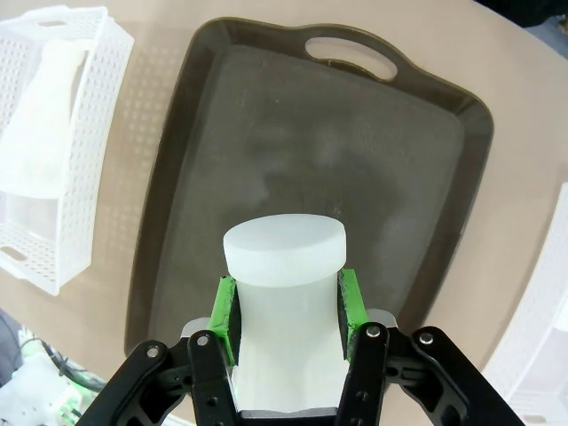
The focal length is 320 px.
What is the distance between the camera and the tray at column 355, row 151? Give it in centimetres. 27.9 centimeters
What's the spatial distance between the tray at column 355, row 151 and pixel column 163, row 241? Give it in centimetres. 20.6 centimeters
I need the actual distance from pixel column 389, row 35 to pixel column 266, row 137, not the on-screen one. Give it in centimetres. 15.4 centimeters
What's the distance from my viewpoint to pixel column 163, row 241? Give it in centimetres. 31.0 centimeters
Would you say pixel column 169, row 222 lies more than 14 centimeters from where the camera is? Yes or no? yes
